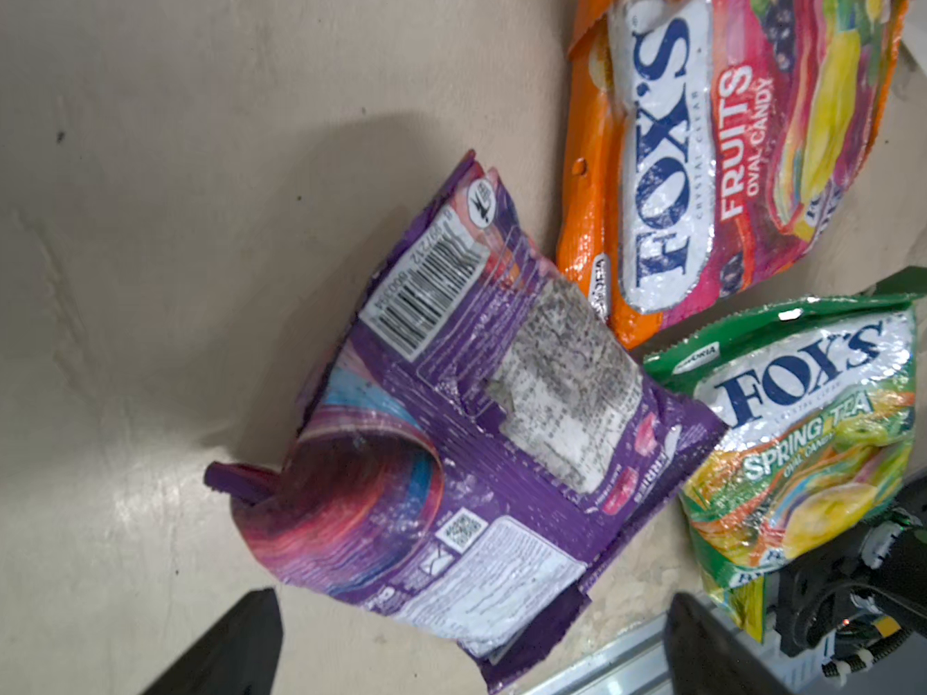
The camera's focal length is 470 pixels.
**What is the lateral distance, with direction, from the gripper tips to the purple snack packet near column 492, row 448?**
Right by 0.5 cm.

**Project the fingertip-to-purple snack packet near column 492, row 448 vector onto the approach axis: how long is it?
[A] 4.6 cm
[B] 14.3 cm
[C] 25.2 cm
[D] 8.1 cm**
A

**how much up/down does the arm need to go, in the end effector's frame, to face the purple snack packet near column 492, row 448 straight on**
Up by 0.5 cm.

